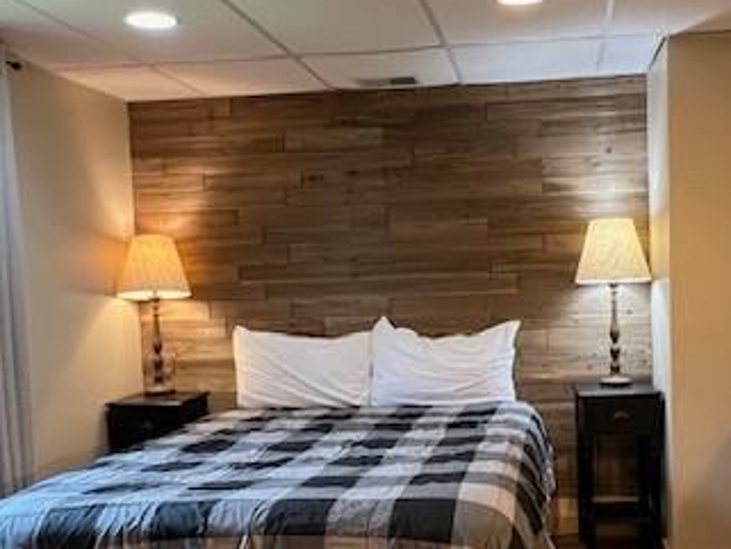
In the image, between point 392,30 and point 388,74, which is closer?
point 392,30

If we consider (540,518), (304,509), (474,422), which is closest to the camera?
(304,509)

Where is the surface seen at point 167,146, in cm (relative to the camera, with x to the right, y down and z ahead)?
(-103, -66, 454)

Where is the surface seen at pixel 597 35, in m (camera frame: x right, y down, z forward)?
(0.94, -0.96, 3.26)

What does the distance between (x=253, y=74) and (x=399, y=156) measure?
2.68ft

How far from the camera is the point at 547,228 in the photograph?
13.3ft

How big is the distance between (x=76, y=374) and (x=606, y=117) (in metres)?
2.82

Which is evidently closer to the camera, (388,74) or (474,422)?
(474,422)

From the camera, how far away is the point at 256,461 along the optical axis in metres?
2.85

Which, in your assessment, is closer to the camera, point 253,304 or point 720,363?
point 720,363

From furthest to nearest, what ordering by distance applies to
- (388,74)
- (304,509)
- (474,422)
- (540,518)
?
(388,74) > (474,422) > (540,518) > (304,509)

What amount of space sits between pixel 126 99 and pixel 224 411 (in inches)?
66.9

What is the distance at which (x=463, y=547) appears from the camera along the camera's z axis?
6.75ft

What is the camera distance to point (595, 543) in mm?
3603

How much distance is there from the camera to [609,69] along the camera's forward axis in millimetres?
3815

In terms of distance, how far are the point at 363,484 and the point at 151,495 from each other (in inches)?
24.0

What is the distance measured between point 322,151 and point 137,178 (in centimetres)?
102

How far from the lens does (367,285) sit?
428 centimetres

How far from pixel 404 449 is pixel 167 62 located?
79.0 inches

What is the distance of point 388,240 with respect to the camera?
4.25 metres

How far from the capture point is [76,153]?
407 centimetres

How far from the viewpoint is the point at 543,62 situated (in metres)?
3.69

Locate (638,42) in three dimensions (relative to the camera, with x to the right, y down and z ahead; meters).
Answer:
(1.15, -0.97, 3.36)
